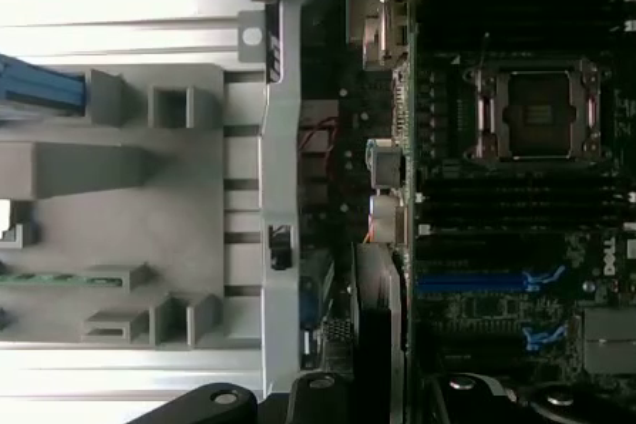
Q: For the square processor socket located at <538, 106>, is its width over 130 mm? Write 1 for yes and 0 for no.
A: 0
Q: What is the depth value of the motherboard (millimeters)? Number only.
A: 385
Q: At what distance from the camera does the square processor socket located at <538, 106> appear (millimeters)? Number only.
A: 386
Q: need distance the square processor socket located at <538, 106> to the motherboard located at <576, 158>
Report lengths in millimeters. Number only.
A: 45
